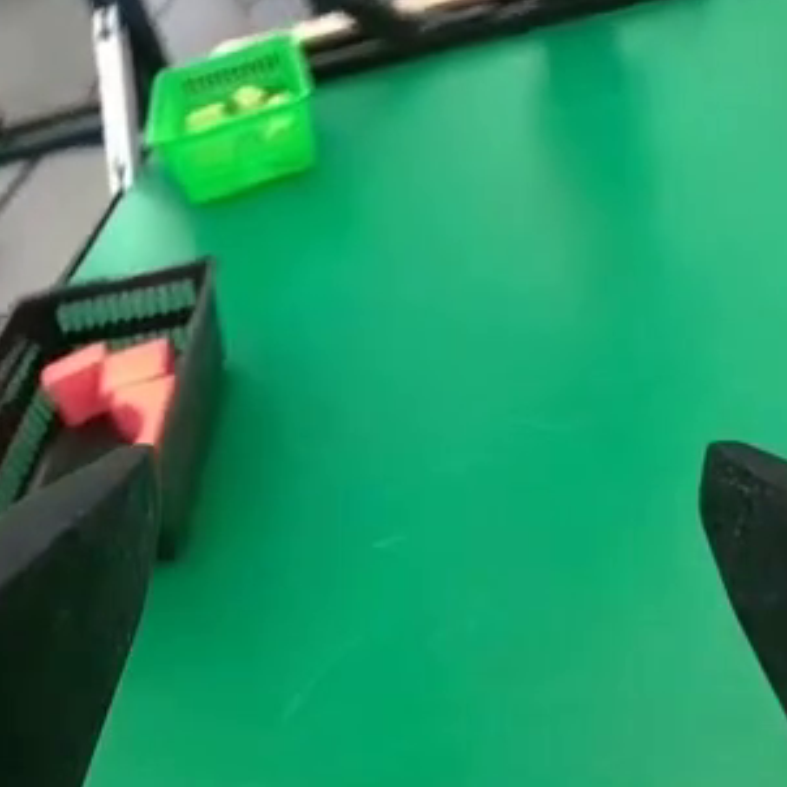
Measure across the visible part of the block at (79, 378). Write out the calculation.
Physical size ≈ 3.2 cm
Endpoints: (68, 354), (98, 415)
Size in pixels = √((98 − 68)² + (415 − 354)²) = 68 px
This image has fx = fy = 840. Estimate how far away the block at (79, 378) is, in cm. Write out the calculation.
Depth = focal length × physical size ÷ size in pixels = 840 × 3.2 ÷ 68 = 39.5 cm
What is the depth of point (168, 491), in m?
0.324
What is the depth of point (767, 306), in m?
0.341
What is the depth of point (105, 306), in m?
0.419
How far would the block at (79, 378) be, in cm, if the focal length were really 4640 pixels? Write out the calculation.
Depth = focal length × physical size ÷ size in pixels = 4640 × 3.2 ÷ 68 = 218.4 cm
